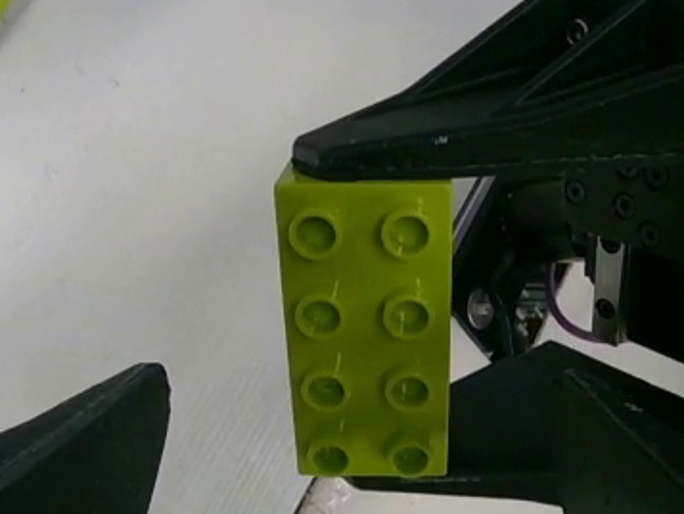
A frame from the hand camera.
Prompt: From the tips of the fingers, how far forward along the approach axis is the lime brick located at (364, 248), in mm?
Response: 11mm from the fingertips.

